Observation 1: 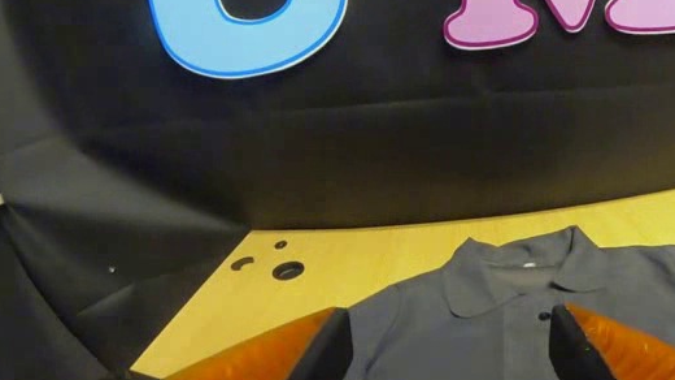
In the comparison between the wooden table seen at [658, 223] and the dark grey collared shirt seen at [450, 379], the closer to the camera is the dark grey collared shirt.
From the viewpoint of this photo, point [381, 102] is 548 mm away.
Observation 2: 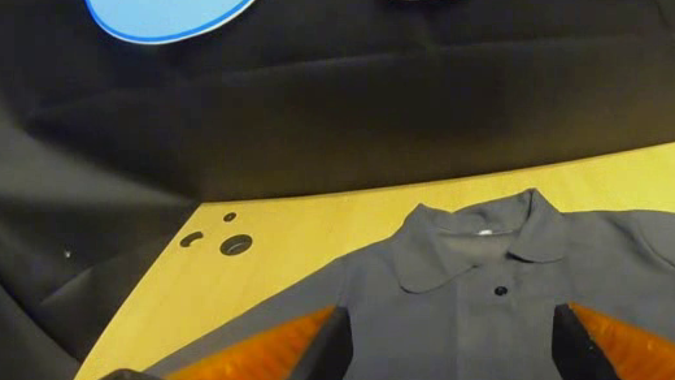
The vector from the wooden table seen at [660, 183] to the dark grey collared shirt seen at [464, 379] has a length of 419 mm.
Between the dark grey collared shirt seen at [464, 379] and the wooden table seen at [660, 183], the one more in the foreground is the dark grey collared shirt.
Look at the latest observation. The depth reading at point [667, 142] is 510 mm.
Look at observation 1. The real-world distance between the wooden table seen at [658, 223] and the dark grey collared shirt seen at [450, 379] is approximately 408 mm.
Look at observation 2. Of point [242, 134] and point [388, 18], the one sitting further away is point [242, 134].
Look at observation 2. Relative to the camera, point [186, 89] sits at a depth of 563 mm.
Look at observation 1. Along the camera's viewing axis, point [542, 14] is 412 mm out.
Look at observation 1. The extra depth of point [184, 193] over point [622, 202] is 190 mm.
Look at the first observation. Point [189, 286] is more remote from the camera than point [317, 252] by 126 mm.
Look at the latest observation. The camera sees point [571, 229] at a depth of 435 mm.
